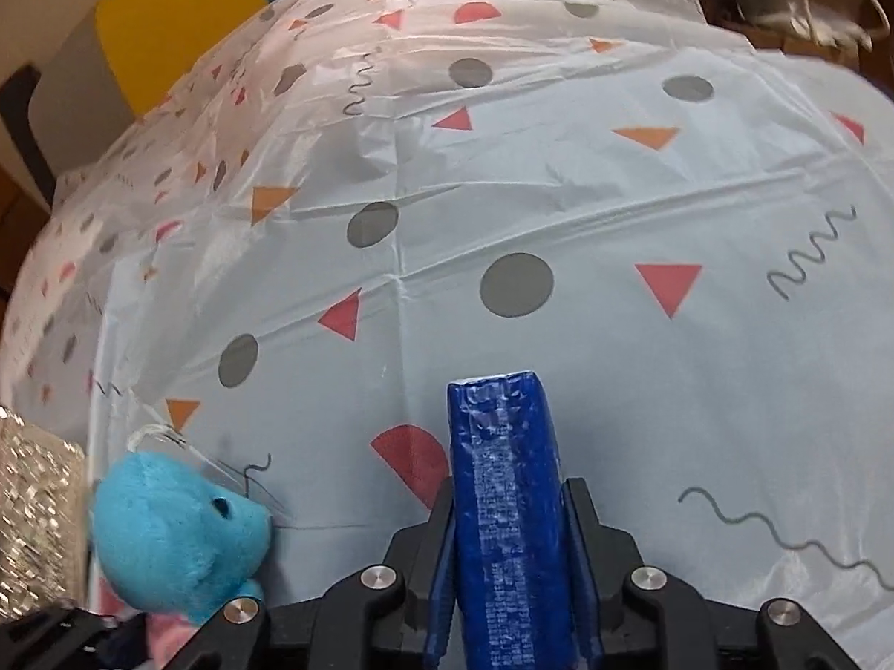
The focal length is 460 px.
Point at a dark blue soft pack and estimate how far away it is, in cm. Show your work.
Position in the image: (510, 518)
Edge pixels: (455, 533), (564, 523)
Size in pixels = √((564 - 455)² + (533 - 523)²) = 109 px
Real size ≈ 2.4 cm
Distance = focal length · real size / size in pixels = 460 · 2.4 / 109 = 10.1 cm
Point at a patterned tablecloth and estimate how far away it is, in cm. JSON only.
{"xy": [597, 184], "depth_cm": 20.2}
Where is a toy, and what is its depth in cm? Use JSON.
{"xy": [165, 548], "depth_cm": 10.9}
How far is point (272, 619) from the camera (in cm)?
6.5
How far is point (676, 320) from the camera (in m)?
0.164
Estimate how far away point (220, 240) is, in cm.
23.4
